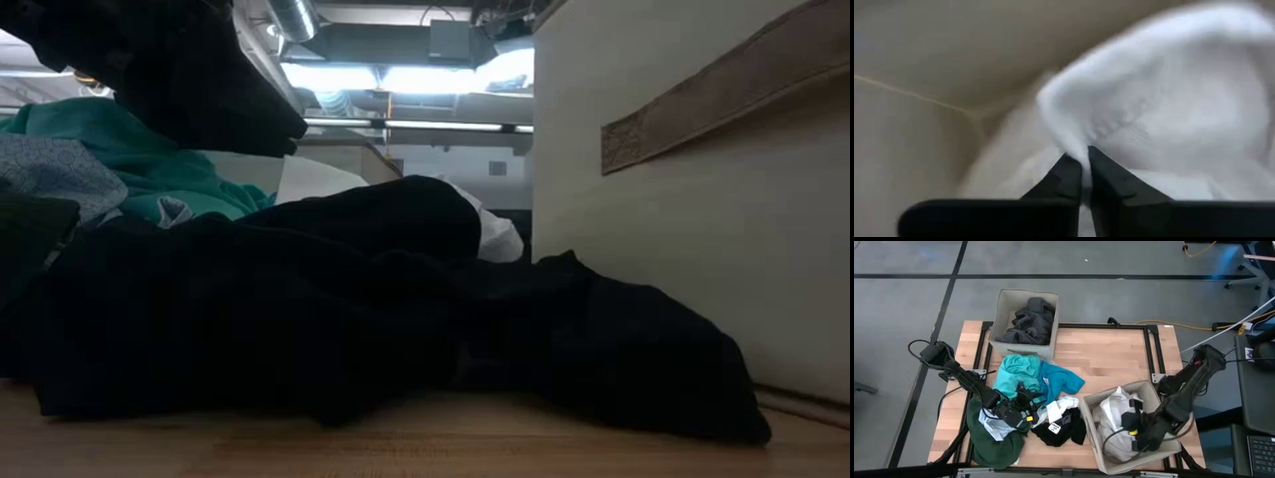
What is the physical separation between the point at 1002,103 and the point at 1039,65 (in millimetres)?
88

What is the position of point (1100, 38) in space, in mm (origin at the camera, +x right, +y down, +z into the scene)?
(41, -88, 237)

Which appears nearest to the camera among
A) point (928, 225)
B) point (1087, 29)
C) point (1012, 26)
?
point (928, 225)

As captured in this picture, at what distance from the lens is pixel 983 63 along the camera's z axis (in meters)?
0.205

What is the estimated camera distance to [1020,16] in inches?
6.45

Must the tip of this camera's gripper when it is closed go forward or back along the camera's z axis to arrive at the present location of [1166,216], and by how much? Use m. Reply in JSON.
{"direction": "back", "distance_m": 0.069}

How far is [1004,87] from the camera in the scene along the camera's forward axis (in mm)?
266

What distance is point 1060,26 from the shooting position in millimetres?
192

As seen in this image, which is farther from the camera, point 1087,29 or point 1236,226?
point 1087,29

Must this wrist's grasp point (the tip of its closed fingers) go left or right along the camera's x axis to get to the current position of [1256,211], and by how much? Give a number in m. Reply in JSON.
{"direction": "right", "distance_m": 0.020}

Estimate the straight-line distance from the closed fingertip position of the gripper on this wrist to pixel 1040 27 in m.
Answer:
0.125

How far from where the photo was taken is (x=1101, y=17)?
0.203 m

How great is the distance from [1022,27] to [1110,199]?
6.14 inches

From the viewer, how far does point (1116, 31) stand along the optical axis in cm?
23.5

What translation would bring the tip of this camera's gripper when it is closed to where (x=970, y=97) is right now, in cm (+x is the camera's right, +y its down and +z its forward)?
(-12.5, -4.4, 15.1)

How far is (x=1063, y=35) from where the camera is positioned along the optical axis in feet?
0.680

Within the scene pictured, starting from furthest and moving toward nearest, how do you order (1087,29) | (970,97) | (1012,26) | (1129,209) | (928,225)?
(970,97) > (1087,29) > (1012,26) > (1129,209) > (928,225)

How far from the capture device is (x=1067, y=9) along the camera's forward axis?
0.173m

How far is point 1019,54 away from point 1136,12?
12.6 centimetres

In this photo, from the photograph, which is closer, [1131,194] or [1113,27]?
[1131,194]

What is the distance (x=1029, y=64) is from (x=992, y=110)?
10.3 cm

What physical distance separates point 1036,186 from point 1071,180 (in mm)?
11

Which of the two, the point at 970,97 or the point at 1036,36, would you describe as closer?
the point at 1036,36

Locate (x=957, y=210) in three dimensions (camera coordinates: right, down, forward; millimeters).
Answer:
(-17, 15, 33)

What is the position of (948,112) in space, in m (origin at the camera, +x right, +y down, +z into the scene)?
(-0.143, -0.007, 0.264)

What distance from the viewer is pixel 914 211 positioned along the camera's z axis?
34mm
